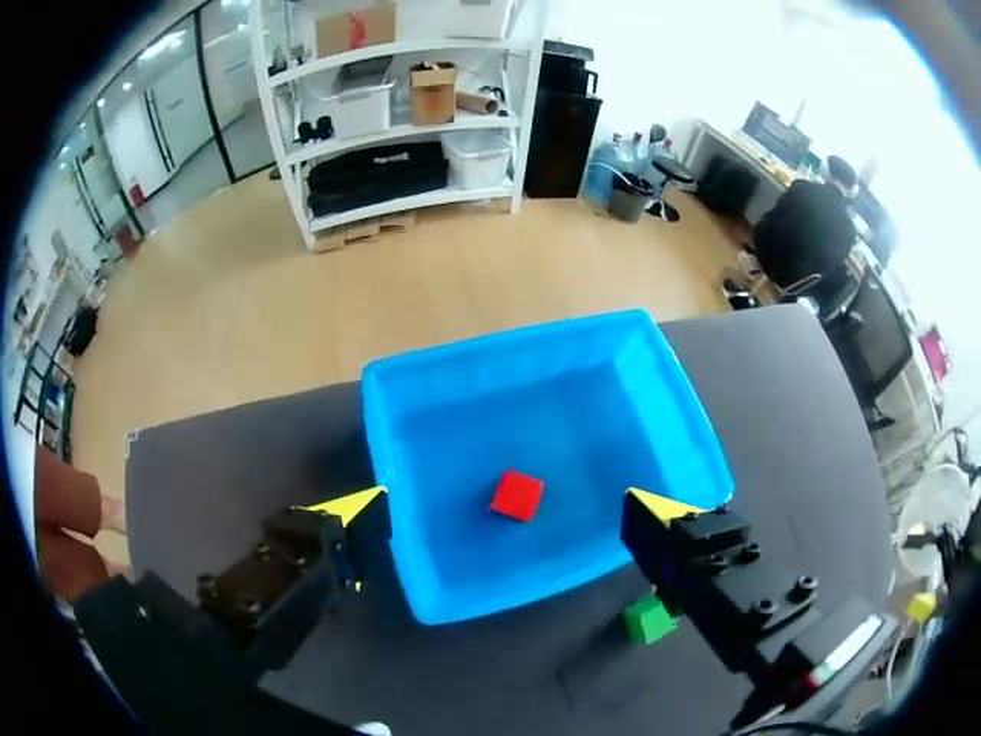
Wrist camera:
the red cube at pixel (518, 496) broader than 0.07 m no
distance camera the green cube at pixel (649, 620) about 0.167 m
